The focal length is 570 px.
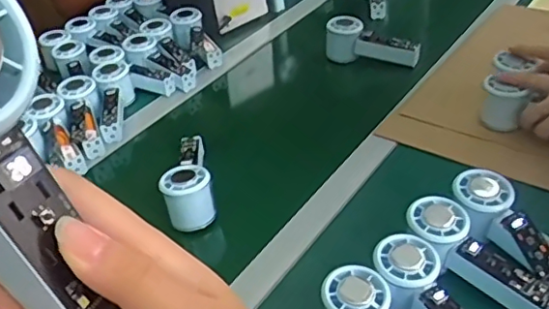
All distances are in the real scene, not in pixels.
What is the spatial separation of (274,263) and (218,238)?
8.0 cm

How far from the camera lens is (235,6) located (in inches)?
40.80

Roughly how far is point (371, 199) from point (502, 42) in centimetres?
44.5

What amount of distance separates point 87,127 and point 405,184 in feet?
1.425

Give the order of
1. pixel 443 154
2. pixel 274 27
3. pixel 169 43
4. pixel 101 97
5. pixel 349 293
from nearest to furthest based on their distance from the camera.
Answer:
pixel 349 293
pixel 443 154
pixel 101 97
pixel 169 43
pixel 274 27

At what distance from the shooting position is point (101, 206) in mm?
210

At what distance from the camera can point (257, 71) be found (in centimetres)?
115.7

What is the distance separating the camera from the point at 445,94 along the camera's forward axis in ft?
3.046

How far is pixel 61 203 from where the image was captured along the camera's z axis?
190 mm

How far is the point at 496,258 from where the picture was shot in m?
0.529

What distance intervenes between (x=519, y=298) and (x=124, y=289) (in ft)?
1.413

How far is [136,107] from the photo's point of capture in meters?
0.926

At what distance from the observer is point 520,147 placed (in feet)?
2.394

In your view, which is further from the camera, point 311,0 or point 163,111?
point 311,0

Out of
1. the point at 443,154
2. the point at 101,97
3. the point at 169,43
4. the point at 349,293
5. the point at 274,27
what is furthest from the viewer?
the point at 274,27

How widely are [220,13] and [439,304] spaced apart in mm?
687

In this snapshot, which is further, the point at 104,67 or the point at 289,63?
the point at 289,63

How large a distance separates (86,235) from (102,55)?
30.59 inches

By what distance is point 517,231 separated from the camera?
0.545 m

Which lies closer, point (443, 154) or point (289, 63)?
point (443, 154)

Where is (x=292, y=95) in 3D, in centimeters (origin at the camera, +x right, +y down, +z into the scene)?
(3.8, -12.6, 121.7)

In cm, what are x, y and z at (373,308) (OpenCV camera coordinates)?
(8.3, 12.9, 47.8)

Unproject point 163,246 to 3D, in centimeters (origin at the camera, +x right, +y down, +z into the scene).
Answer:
(-4.1, 3.4, 21.1)
